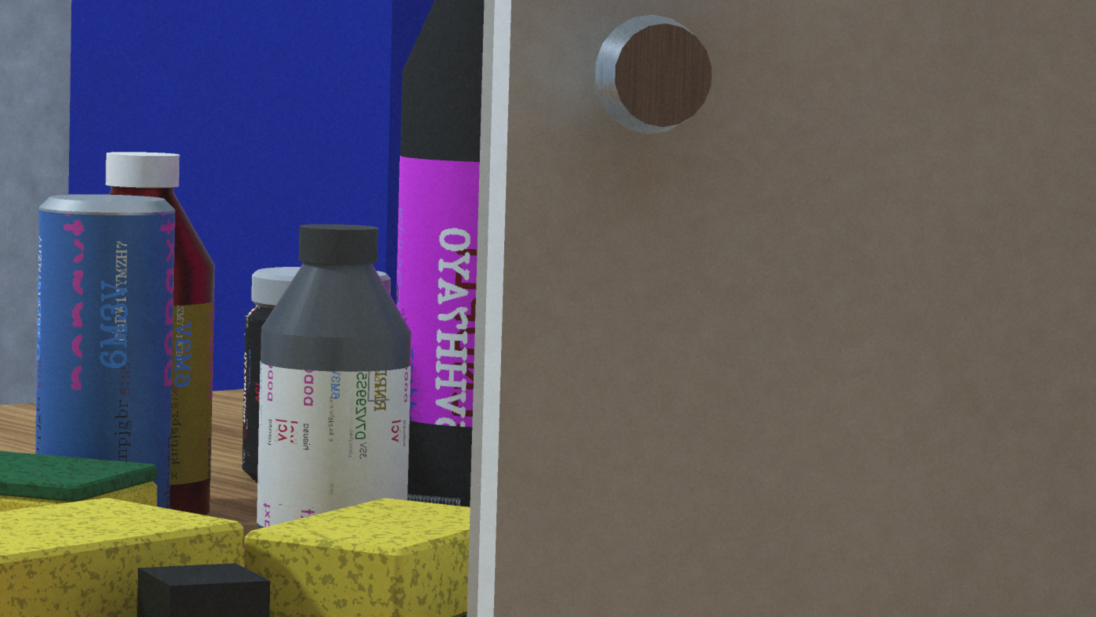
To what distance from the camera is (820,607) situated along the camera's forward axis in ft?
2.561

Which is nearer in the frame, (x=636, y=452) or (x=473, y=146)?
(x=636, y=452)

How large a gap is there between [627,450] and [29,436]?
808mm

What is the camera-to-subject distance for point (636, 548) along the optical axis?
30.10 inches

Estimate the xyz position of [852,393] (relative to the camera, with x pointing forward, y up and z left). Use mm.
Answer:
(778, -21, -76)

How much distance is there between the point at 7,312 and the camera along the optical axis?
5316 millimetres

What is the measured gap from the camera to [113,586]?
39.28 inches

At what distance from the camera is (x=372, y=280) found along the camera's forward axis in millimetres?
1182

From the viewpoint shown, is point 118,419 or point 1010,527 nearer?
point 1010,527

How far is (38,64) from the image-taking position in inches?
209.76

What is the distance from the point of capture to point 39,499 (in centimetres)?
114.8

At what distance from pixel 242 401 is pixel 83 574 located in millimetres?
698

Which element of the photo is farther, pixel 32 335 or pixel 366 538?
pixel 32 335

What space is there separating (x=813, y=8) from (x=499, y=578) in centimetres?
15.8

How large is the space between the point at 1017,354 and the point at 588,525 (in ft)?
0.393

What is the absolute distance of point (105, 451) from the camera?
1218 mm

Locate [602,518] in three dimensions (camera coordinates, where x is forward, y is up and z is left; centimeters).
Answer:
(76.1, -5.1, -1.3)
